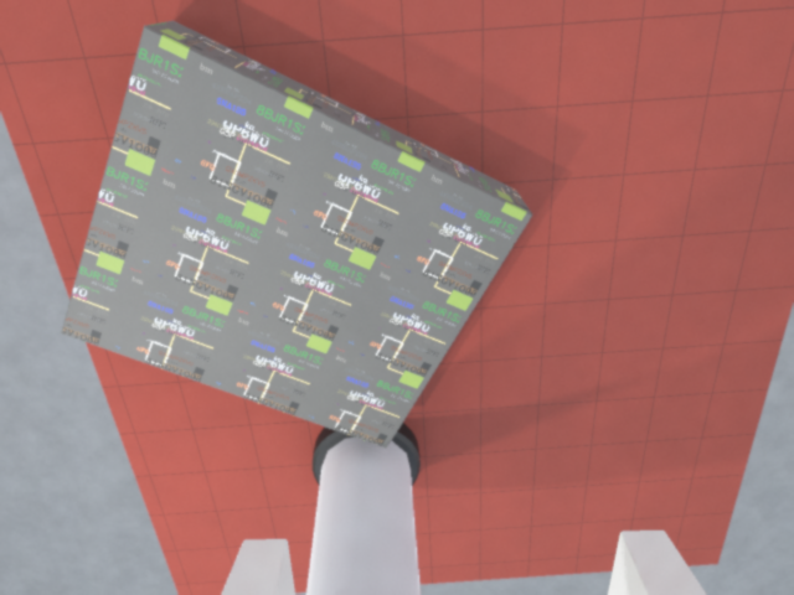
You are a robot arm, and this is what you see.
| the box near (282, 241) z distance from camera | 36 centimeters |
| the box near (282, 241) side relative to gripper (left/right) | left |
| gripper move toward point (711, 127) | 20 centimeters to the right, 3 centimeters up and 31 centimeters forward |
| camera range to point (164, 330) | 38 centimeters |
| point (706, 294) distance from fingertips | 39 centimeters |
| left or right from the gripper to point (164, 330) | left |
